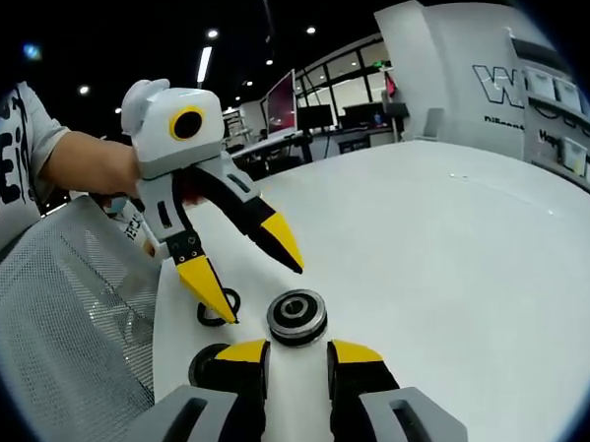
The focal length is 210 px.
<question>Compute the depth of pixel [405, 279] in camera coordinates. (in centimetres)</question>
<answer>15.7 centimetres</answer>
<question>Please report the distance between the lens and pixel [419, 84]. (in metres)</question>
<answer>1.610 metres</answer>
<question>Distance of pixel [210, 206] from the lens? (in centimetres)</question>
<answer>52.6 centimetres</answer>
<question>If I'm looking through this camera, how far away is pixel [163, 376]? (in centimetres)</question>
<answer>10.7 centimetres</answer>
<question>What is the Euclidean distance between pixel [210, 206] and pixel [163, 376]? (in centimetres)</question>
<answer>46.5 centimetres</answer>
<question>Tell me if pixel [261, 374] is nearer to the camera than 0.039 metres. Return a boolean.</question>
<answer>false</answer>
